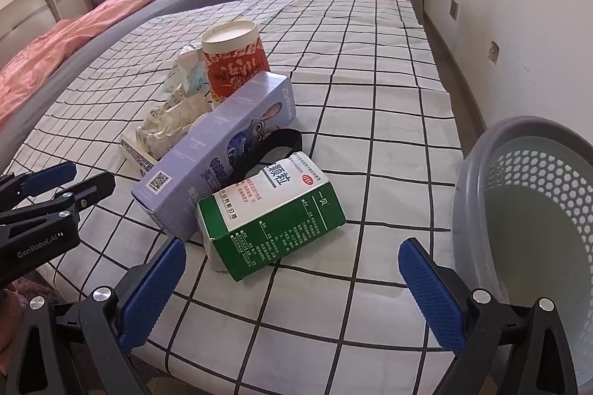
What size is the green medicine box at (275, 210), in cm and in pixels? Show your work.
True size ≈ 8.2 cm
Endpoints: (205, 248), (330, 182)
Size in pixels = √((330 − 205)² + (248 − 182)²) = 141 px
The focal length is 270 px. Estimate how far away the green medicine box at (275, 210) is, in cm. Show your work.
Distance = focal length × true size ÷ size in pixels = 270 × 8.2 ÷ 141 = 15.7 cm
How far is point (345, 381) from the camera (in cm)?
10.3
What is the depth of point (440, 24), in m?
1.169
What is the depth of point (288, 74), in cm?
29.2
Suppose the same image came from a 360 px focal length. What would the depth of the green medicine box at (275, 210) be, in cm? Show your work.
Distance = focal length × true size ÷ size in pixels = 360 × 8.2 ÷ 141 = 20.9 cm
